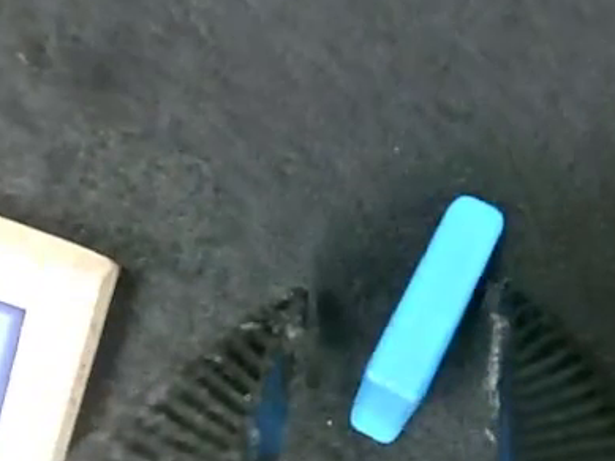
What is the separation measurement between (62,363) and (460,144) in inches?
3.02

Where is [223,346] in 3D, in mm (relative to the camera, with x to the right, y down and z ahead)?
(-13, 18, 113)

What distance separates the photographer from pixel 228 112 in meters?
0.11

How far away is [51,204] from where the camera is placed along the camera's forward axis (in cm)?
12.2

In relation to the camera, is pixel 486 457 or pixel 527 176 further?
pixel 486 457

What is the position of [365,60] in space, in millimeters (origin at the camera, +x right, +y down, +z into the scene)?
(9, -26, 108)

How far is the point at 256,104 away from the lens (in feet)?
0.37

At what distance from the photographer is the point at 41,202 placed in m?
0.12

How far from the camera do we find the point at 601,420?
0.09 meters

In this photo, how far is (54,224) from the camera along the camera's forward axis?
12.3cm

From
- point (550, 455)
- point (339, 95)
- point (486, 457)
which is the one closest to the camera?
point (550, 455)

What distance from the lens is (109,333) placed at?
0.427 feet

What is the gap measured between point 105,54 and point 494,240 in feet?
0.22

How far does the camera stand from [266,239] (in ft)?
0.40

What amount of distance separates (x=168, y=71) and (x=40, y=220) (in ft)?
0.11

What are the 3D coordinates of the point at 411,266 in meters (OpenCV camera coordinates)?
(0.018, 0.006, 0.120)

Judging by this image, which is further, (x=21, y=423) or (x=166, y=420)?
(x=21, y=423)

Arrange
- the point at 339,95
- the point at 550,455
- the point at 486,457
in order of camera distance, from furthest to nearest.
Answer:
the point at 486,457 → the point at 339,95 → the point at 550,455

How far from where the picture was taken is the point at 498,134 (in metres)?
0.11

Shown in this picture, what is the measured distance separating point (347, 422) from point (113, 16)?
80mm

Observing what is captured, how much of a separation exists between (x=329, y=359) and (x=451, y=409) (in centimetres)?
2.4

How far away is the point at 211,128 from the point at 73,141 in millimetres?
22
